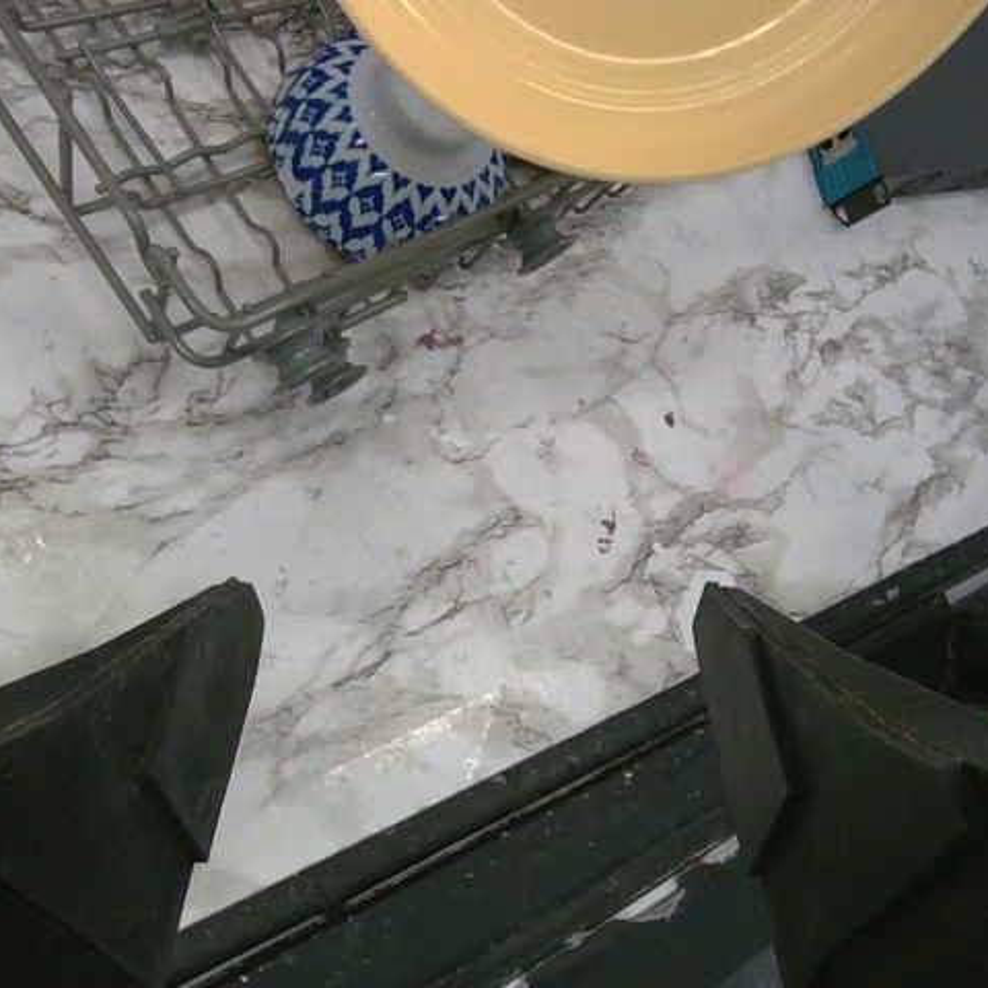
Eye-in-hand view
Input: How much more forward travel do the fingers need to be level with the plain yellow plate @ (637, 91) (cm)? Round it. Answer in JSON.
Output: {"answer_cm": 15}
